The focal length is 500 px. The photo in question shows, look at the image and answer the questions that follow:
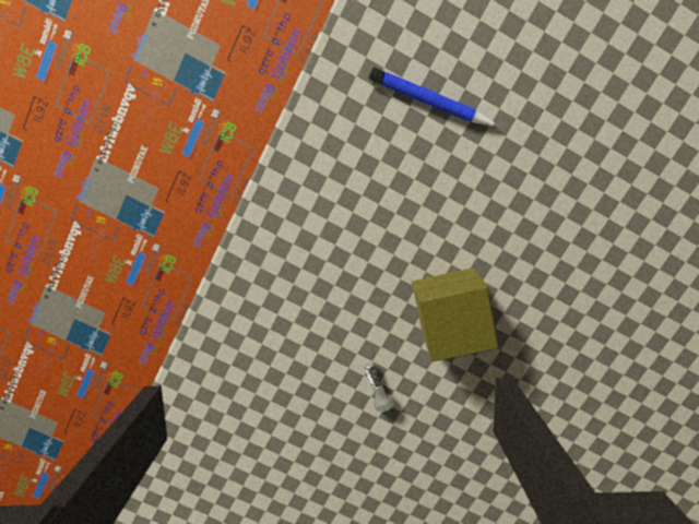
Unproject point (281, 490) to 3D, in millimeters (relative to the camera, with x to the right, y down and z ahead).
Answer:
(-55, 185, 403)

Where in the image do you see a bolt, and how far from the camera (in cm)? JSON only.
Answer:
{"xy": [378, 390], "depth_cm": 36.7}

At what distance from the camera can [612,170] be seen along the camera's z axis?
0.337 meters

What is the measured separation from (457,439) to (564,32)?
11.76 inches

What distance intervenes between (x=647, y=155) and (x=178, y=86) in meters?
1.003

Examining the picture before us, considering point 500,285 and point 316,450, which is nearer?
point 500,285

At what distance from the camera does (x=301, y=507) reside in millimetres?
407

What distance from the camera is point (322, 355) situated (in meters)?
0.372

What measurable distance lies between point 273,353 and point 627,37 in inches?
12.57

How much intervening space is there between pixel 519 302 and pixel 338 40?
8.64 inches

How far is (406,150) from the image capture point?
334 millimetres

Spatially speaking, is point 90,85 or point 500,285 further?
point 90,85

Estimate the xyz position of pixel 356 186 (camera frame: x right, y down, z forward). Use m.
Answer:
(0.005, -0.052, 0.341)

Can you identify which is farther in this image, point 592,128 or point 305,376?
point 305,376

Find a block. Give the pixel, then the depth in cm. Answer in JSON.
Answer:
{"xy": [454, 314], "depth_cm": 31.7}

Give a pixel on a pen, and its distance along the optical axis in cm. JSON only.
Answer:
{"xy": [428, 97], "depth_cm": 31.7}

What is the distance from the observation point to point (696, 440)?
1.275 ft

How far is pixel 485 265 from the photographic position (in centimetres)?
35.4

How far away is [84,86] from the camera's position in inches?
43.08

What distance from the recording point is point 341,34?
31.6 centimetres
